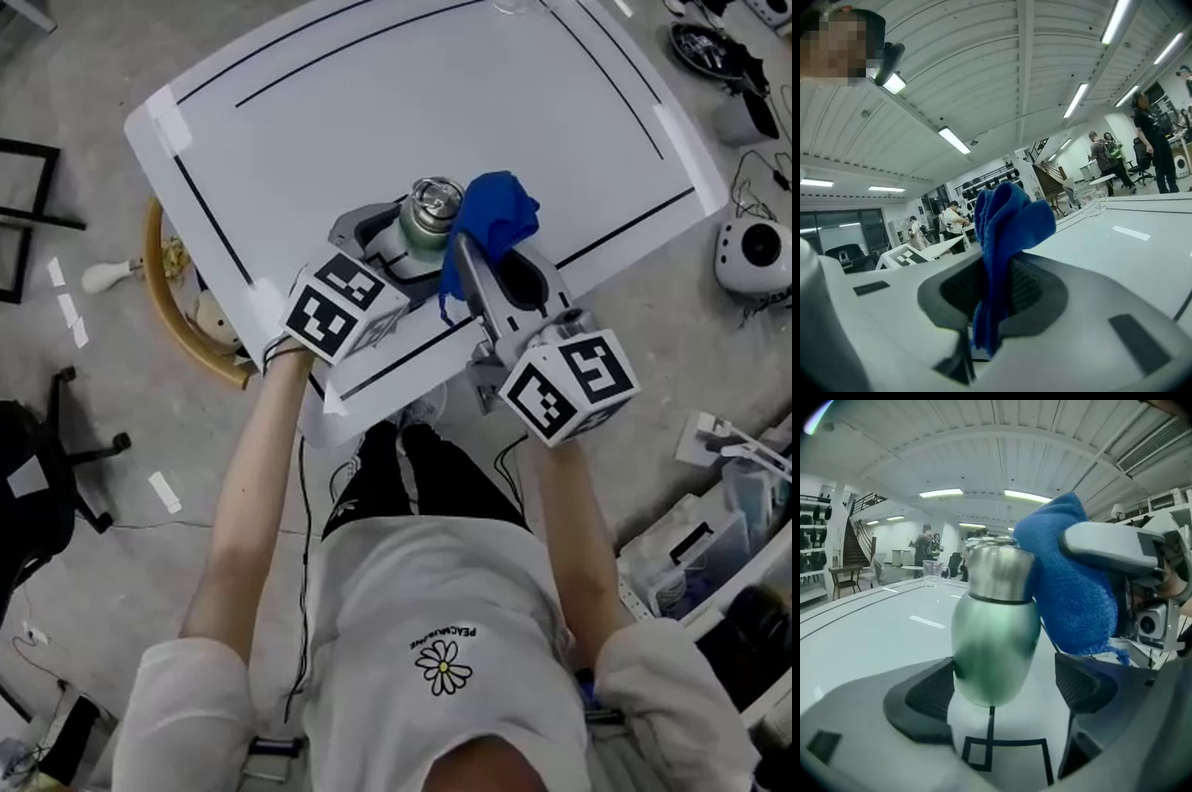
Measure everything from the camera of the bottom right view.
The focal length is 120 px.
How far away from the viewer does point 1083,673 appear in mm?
70

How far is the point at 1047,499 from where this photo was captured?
1750 millimetres

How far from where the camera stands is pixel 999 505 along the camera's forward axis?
3.00 m

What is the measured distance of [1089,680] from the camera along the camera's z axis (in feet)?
0.22

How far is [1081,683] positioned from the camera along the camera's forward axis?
2.81 inches

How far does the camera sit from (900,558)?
14.050 feet

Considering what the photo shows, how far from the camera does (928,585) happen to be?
0.41 metres

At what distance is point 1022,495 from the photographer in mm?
1834
